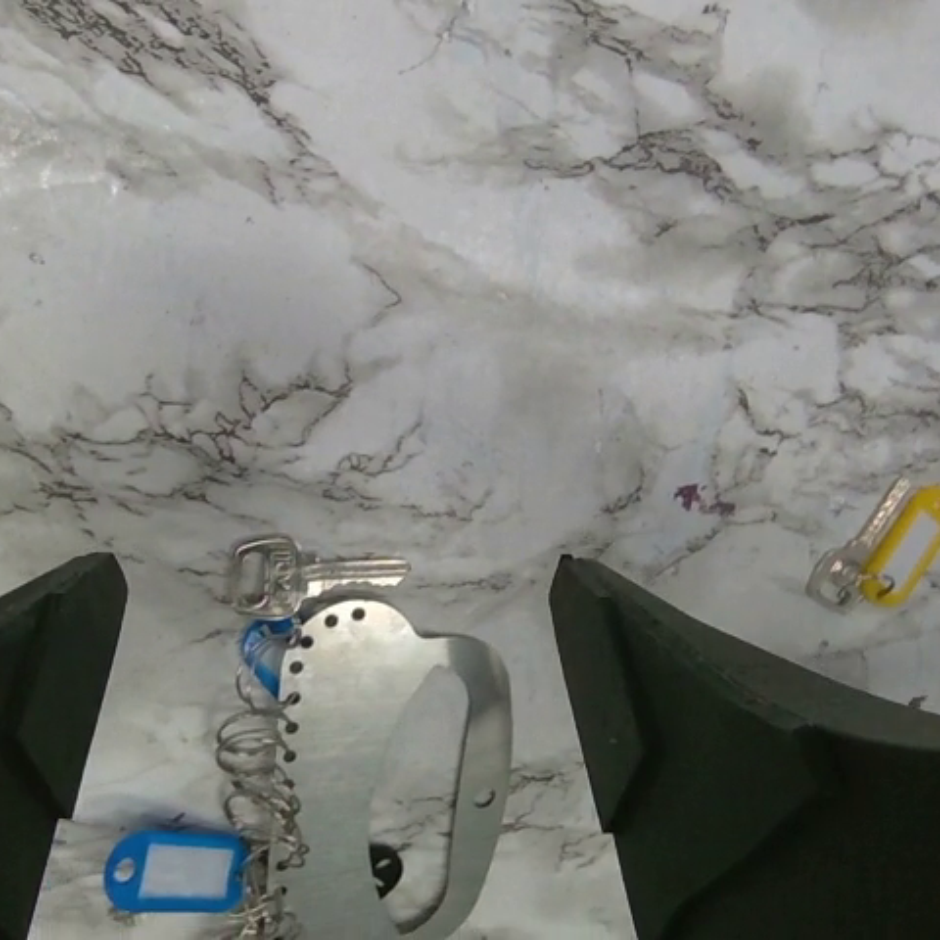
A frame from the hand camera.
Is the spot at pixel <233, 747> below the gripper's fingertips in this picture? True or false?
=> True.
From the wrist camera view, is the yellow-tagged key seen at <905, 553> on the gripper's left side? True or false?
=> false
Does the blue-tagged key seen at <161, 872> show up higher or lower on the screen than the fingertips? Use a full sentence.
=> In the image, the blue-tagged key seen at <161, 872> appears lower than the fingertips.
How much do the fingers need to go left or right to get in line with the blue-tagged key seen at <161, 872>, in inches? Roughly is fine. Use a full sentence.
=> The lateral offset of the blue-tagged key seen at <161, 872> from the gripper fingertips is 2 inches left.
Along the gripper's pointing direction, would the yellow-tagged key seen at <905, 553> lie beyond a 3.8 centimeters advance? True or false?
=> true
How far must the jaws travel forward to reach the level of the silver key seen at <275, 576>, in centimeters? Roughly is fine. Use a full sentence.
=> The along-axis distance from the fingertips to the silver key seen at <275, 576> works out to 4 centimeters.
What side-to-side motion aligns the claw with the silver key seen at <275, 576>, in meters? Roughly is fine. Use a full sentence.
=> With respect to the gripper tips, the lateral displacement of the silver key seen at <275, 576> is 0.02 meters left.
